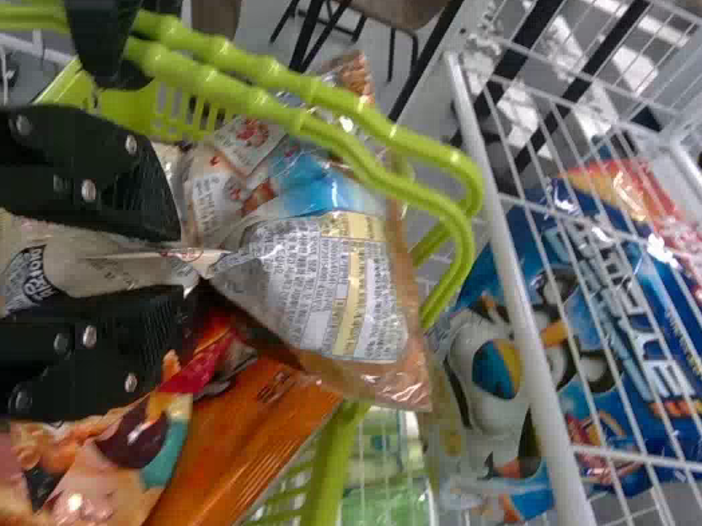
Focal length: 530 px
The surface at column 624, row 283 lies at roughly 40.2 cm from the camera.
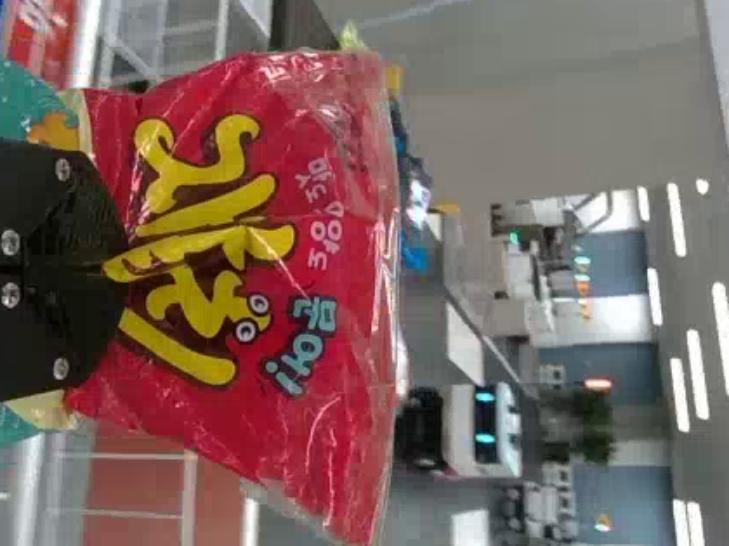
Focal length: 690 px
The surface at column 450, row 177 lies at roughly 211.3 cm from the camera.
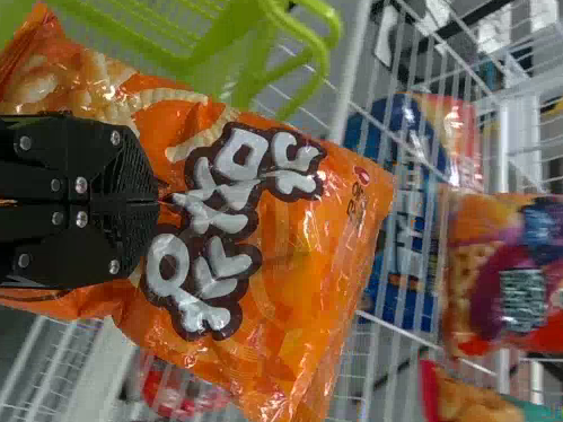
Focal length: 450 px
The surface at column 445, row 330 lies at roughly 36.2 cm from the camera.
